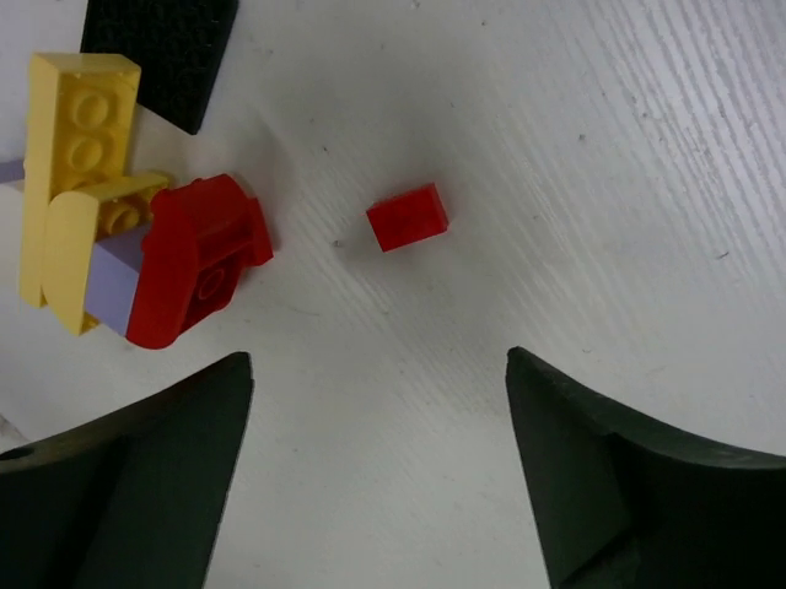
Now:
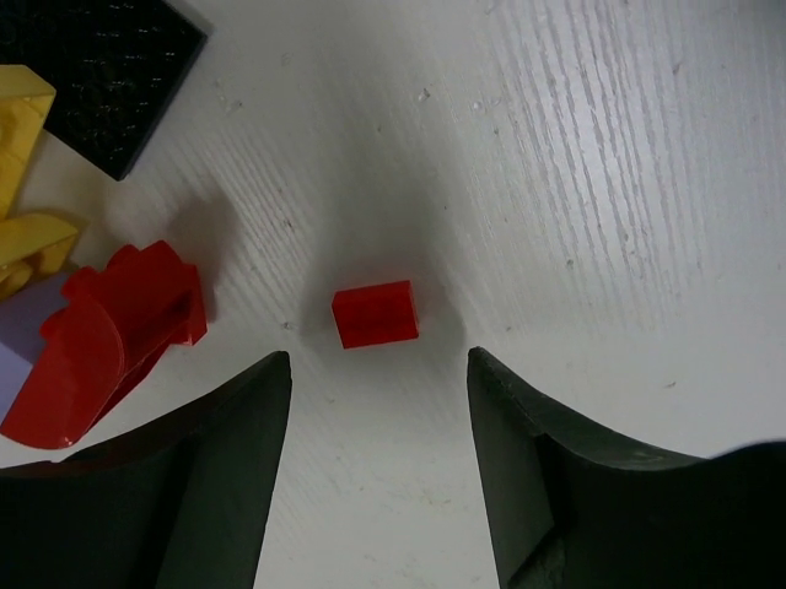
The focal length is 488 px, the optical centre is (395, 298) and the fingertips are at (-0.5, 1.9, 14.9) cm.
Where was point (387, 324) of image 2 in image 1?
[417, 223]
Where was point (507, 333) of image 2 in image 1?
[534, 220]
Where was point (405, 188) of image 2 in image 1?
[414, 95]
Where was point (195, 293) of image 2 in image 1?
[257, 220]
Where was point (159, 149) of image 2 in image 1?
[218, 103]
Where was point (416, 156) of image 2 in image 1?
[418, 64]
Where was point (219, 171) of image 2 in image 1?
[264, 113]
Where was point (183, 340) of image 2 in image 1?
[254, 262]
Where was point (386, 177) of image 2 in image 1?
[395, 88]
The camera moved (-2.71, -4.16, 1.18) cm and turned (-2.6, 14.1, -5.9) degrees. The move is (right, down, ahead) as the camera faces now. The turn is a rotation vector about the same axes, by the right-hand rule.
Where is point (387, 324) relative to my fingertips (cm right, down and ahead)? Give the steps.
Same point in image 1: (417, 223)
Lens distortion: small
Without the rotation = (417, 223) rotated by (2.6, -14.1, 5.9) degrees = (305, 195)
Parallax in y = 195 - 324 = -129 px
Pixels from centre = 195 - 298 = -103 px
Depth = (focal length * move down - pixels from centre * move ahead) / parallax = (488 * (-4.16) - (-103) * 1.18) / (-129) = (-2030.08 - (-121.54)) / (-129) = -1908.54 / (-129) = 14.8 cm
Right of the camera = (x - centre x) * depth / focal length = (387 - 395) * 14.8 / 488 = -0.2 cm
Down from the camera = (y - centre y) * depth / focal length = (324 - 298) * 14.8 / 488 = 0.8 cm
Offset = (right, down, depth) - fingertips = (-0.2, 0.8, 14.8) - (-0.5, 1.9, 14.9) = (0.3, -1.1, -0.1) cm
If I closed now, would that point be between the fingertips? maybe
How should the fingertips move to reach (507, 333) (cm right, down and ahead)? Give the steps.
Same point in image 1: (534, 220)
Lens distortion: small
Without the rotation = (534, 220) rotated by (2.6, -14.1, 5.9) degrees = (419, 209)
Parallax in y = 209 - 333 = -124 px
Pixels from centre = 209 - 298 = -89 px
Depth = (focal length * move down - pixels from centre * move ahead) / parallax = (488 * (-4.16) - (-89) * 1.18) / (-124) = (-2030.08 - (-105.02)) / (-124) = -1925.06 / (-124) = 15.5 cm
Right of the camera = (x - centre x) * depth / focal length = (507 - 395) * 15.5 / 488 = 3.6 cm
Down from the camera = (y - centre y) * depth / focal length = (333 - 298) * 15.5 / 488 = 1.1 cm
Offset = (right, down, depth) - fingertips = (3.6, 1.1, 15.5) - (-0.5, 1.9, 14.9) = (4.1, -0.8, 0.6) cm
If I closed now, would that point be between the fingertips? maybe
